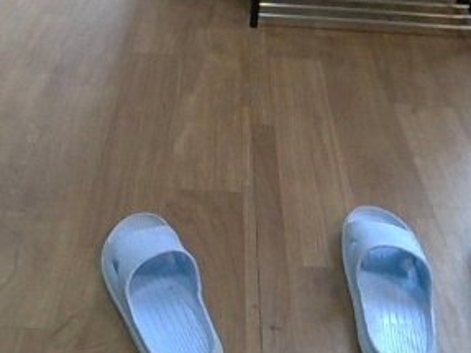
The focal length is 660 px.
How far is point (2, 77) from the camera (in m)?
1.17
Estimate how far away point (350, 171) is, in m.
0.95
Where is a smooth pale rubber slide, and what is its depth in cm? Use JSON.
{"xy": [384, 260], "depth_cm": 76.9}
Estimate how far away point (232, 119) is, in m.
1.06
